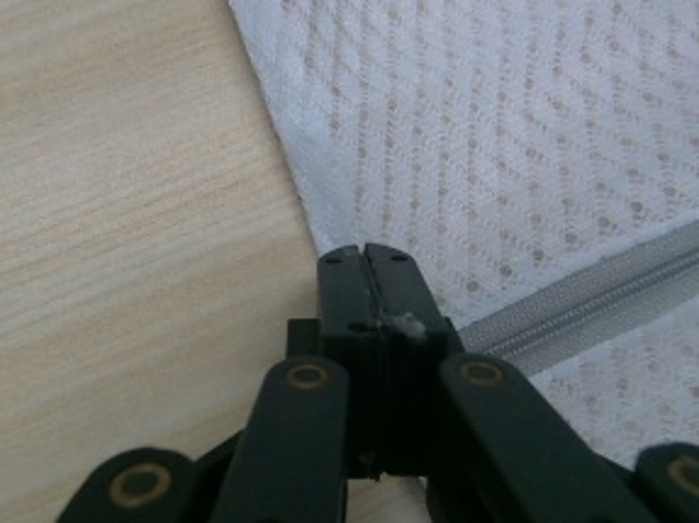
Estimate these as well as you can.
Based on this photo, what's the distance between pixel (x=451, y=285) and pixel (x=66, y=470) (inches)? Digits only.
3.6
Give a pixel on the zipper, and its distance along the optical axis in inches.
(x=658, y=268), 5.2 inches
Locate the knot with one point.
not in frame
